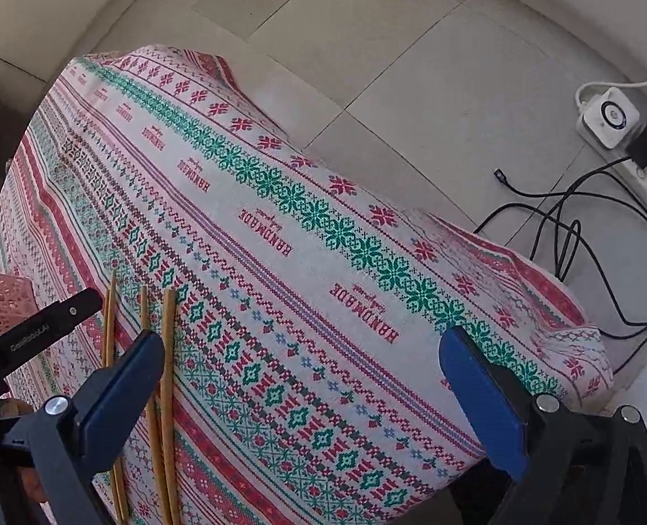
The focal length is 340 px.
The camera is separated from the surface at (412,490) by 0.148 meters.
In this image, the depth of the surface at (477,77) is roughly 0.406 meters.
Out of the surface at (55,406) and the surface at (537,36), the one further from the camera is the surface at (537,36).
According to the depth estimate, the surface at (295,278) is 0.181 meters from the camera.
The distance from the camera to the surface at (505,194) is 0.384 meters.
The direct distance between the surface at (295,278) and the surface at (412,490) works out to 0.133 meters.
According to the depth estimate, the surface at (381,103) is 0.453 meters from the camera.
